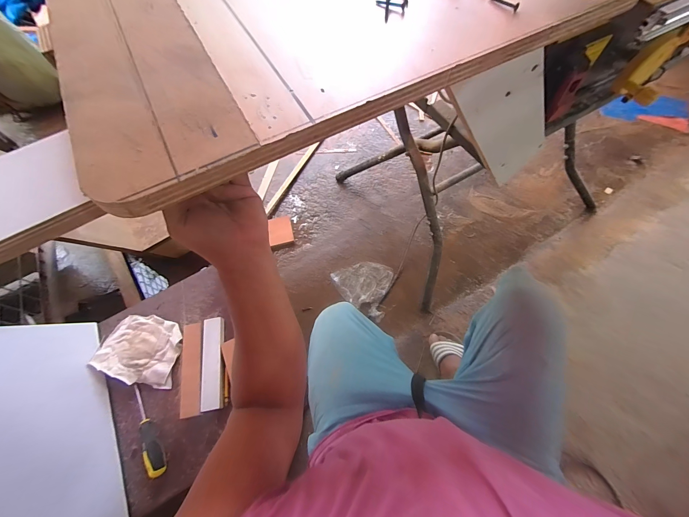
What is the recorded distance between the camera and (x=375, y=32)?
297 mm

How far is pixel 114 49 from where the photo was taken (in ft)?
0.963

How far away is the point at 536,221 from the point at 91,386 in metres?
1.516

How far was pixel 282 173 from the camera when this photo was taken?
1365mm

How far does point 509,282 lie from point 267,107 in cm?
48.0

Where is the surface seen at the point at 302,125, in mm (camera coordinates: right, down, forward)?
(-34, -108, 240)

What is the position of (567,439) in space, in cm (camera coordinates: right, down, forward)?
(60.7, 49.1, 80.1)

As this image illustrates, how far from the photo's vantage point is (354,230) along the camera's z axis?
1.197m

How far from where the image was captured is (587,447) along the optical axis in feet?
2.558

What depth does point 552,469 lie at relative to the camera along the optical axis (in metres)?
0.455

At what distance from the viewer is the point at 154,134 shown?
9.58 inches

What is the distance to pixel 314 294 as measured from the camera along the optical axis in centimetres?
109.2

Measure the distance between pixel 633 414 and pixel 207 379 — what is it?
1.103 metres

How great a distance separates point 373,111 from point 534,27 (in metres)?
0.184

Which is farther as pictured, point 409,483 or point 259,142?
point 409,483

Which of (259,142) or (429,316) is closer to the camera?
(259,142)

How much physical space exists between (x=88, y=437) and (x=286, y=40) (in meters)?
0.847

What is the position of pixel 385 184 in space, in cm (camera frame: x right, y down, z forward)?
(17.9, -32.5, 129.6)

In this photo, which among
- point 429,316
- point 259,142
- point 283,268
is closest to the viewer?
point 259,142

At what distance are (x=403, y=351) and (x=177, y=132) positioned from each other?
35.82 inches

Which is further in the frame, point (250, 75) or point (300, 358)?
point (300, 358)

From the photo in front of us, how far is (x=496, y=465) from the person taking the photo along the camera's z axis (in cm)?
29.0

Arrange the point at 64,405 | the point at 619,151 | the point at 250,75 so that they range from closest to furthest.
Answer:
1. the point at 250,75
2. the point at 64,405
3. the point at 619,151
